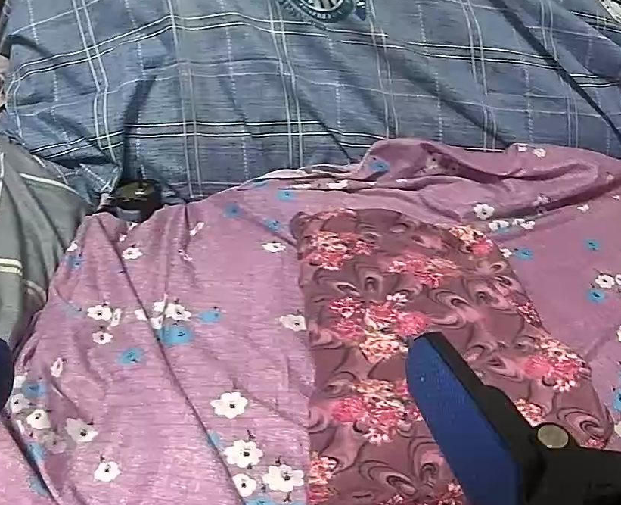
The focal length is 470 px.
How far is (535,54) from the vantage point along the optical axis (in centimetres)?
60.2

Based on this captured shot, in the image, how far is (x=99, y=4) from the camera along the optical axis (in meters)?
0.57

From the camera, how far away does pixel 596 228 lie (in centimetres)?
53.2

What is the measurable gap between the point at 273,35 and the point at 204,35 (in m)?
0.10

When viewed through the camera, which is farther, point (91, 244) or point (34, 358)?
point (91, 244)

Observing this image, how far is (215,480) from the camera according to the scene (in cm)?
30.1

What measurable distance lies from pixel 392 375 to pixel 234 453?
0.425 feet

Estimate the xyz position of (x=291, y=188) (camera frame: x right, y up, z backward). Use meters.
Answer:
(-0.025, 0.085, -0.626)

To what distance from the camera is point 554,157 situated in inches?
23.21

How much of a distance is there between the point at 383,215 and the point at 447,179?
0.630ft

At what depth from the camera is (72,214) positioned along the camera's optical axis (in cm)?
56.0

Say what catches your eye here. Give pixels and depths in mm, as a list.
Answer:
- purple flowered bedspread [172, 388]: 359 mm
- blue plaid quilt [308, 32]: 590 mm

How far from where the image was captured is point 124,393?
35.8cm

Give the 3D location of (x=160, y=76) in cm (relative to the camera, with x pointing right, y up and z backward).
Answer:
(-20.7, 24.9, -60.3)

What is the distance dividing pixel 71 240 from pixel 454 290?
17.69 inches

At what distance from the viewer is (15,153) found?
1.835ft

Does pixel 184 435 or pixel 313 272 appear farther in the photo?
pixel 313 272
